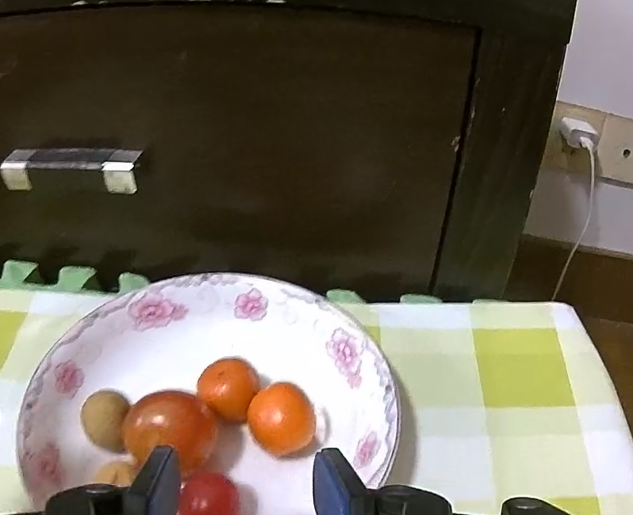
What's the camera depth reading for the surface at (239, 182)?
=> 34.4 cm
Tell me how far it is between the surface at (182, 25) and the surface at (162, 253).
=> 15.1 cm
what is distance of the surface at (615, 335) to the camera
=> 81.8 cm
